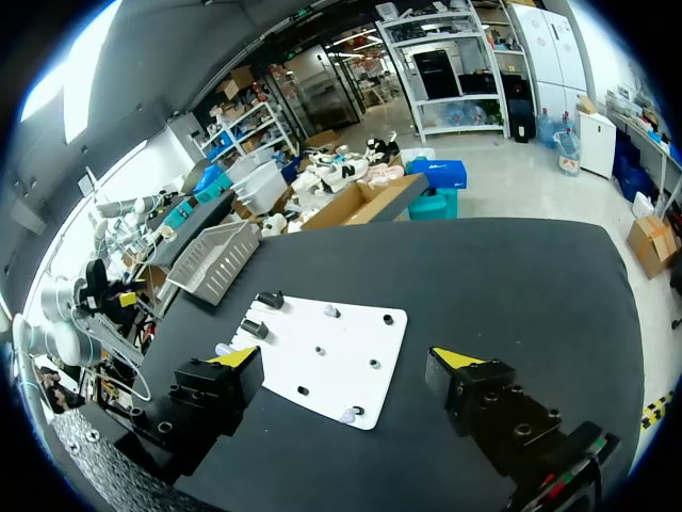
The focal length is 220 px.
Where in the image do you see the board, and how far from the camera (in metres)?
(352, 340), 0.286 metres

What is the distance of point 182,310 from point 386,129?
3889 millimetres

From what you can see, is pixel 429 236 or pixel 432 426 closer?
pixel 432 426

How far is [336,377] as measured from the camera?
0.848ft

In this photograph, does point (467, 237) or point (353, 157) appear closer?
point (467, 237)

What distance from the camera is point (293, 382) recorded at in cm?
27.5

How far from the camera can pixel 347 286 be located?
0.363 metres

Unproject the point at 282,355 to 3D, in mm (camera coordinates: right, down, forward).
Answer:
(-95, 133, 312)

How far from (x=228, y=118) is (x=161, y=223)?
85.24 inches

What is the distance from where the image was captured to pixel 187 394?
5.5 centimetres

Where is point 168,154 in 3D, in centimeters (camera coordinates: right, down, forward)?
(-371.1, -238.9, 316.9)

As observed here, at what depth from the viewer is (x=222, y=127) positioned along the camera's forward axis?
323.8cm

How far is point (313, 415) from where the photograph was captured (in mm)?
240

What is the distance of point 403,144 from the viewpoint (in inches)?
105.50

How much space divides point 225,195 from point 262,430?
5.201ft

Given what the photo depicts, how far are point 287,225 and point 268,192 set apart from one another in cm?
77.5

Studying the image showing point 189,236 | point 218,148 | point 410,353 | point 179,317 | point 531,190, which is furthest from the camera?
point 218,148

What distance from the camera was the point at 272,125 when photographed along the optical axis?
118.51 inches
